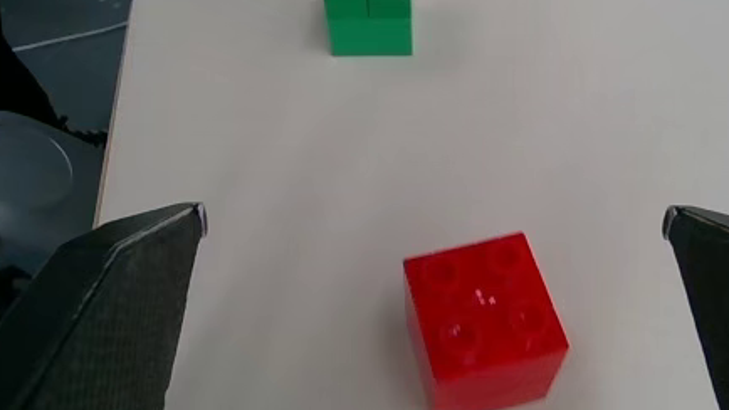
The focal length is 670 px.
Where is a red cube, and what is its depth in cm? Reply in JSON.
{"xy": [484, 328], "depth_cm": 14.8}
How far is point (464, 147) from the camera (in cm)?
22.4
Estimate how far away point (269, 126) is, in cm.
23.4
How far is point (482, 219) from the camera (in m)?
0.205
